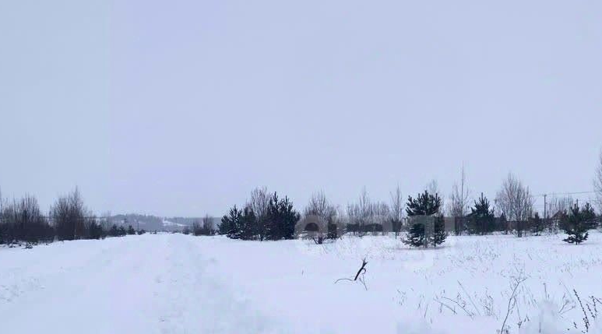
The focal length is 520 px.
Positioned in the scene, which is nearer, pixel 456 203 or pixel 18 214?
pixel 456 203

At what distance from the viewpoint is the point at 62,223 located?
60.6 metres

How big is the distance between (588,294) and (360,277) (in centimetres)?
529

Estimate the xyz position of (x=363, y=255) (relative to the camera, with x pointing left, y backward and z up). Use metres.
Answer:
(-2.55, -21.00, -3.55)

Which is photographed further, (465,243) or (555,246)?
(465,243)

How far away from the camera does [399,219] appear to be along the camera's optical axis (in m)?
46.7

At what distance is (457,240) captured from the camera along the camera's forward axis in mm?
32696

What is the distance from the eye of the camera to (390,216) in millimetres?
58226

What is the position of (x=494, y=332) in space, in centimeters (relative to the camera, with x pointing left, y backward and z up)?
(-246, -650, -212)

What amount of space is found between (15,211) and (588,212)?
186 ft

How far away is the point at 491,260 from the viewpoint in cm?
1763

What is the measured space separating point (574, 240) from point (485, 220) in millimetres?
13814

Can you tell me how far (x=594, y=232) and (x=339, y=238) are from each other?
19.0 meters

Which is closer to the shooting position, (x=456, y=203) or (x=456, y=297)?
(x=456, y=297)

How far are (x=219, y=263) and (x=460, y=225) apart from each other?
29.7 m

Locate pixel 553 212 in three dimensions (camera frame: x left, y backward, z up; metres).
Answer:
(-26.80, -52.77, -5.00)

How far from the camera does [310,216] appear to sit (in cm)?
4619

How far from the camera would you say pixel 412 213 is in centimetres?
2699

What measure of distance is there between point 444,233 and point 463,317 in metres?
19.4

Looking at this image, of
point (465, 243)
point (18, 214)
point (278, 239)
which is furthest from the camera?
point (18, 214)

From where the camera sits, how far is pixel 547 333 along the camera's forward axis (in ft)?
14.8

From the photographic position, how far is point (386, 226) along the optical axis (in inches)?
2191

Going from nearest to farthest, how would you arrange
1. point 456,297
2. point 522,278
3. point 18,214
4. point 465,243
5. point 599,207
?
1. point 456,297
2. point 522,278
3. point 465,243
4. point 599,207
5. point 18,214
